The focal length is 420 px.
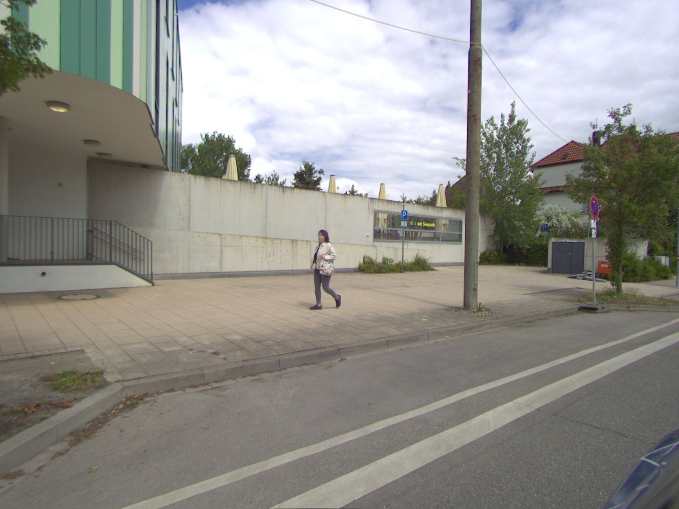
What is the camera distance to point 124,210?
509 inches

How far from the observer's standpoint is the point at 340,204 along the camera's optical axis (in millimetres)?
19354

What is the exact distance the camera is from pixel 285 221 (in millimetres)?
17248

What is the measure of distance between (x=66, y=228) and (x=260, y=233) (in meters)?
6.68

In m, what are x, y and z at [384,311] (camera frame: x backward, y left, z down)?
(-8.69, -0.91, 1.11)

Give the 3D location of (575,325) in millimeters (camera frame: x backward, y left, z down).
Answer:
(-8830, -4760, 1392)

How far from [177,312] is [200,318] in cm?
63

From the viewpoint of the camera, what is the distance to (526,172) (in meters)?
27.4

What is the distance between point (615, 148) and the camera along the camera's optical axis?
43.9 ft

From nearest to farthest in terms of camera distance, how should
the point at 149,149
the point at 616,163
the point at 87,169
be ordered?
1. the point at 149,149
2. the point at 87,169
3. the point at 616,163

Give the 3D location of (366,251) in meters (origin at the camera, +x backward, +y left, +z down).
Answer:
(-18.32, -1.14, -0.13)

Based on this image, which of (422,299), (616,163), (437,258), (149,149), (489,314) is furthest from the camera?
(437,258)

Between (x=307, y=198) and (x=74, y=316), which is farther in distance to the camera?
(x=307, y=198)

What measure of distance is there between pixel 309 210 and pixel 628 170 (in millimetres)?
11077

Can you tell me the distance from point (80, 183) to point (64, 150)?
97 cm

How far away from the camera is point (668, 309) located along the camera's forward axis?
456 inches

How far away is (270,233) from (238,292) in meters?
7.16

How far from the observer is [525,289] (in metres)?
14.1

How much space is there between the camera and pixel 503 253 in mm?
29094

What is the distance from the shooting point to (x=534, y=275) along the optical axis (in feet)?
64.3

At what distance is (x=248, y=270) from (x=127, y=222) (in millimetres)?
4133

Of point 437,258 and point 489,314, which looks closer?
point 489,314

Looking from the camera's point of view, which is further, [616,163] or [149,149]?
[616,163]
